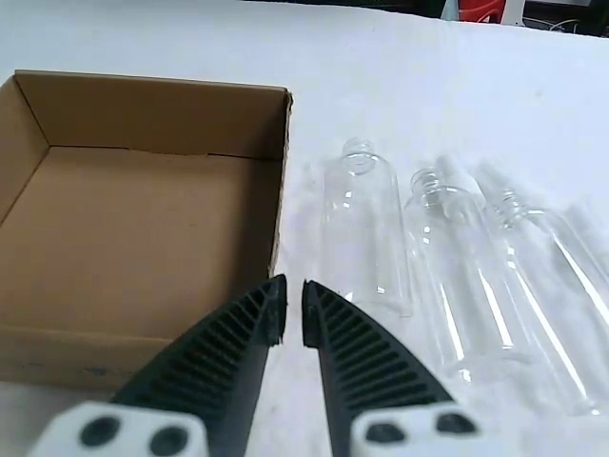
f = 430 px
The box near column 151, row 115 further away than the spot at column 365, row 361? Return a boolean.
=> true
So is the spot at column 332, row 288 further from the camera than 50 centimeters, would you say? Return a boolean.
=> false
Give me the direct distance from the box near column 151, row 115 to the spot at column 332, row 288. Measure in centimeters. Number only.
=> 14.2
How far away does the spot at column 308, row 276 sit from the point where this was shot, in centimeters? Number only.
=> 22.5
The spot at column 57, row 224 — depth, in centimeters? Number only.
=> 23.9
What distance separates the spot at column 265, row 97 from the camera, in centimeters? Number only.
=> 23.3
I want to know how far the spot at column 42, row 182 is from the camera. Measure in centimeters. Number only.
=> 25.6
